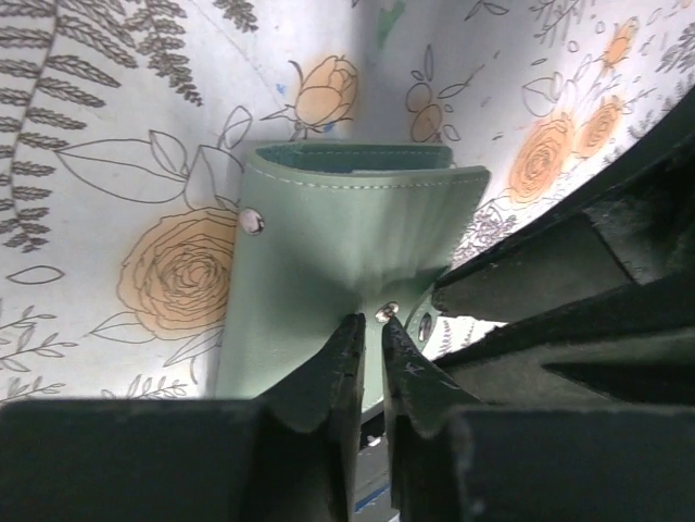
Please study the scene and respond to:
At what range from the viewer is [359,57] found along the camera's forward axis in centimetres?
11.8

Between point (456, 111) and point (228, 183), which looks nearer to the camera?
point (228, 183)

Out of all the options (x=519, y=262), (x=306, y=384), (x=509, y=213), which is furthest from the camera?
(x=509, y=213)

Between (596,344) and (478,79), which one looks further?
(478,79)

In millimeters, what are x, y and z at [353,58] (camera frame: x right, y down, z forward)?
(2, -51, 117)

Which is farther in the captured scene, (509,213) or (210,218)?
(509,213)

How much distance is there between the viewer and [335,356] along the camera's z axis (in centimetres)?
10.7

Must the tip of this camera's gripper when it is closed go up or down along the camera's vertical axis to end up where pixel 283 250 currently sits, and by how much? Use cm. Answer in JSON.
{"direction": "up", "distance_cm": 2.3}

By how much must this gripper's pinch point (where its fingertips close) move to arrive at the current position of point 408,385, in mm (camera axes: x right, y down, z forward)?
(4, 3, -61)

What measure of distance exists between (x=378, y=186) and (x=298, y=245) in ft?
0.08

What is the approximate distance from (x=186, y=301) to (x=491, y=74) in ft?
0.38

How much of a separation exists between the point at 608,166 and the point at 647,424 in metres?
0.11

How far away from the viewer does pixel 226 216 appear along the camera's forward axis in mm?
121

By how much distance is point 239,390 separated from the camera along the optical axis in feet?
0.48

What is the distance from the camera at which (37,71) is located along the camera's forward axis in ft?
0.28

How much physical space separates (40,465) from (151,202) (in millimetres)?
83

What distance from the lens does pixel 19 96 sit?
0.277 ft

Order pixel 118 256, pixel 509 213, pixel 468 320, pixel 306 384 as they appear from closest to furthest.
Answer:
pixel 306 384 → pixel 118 256 → pixel 509 213 → pixel 468 320

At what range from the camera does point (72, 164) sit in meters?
0.10

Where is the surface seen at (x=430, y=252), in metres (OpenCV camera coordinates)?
(0.026, -0.003, 0.146)

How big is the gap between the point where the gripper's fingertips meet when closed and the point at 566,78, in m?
0.12

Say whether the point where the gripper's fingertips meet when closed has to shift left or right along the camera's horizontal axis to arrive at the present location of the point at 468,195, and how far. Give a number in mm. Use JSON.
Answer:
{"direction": "right", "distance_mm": 30}

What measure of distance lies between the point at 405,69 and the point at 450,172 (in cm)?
3.1

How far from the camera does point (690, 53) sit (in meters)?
0.22

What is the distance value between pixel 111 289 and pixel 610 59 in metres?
0.20

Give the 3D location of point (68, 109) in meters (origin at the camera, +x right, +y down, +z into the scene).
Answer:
(-0.051, -0.028, 0.089)

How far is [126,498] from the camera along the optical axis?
0.03 metres
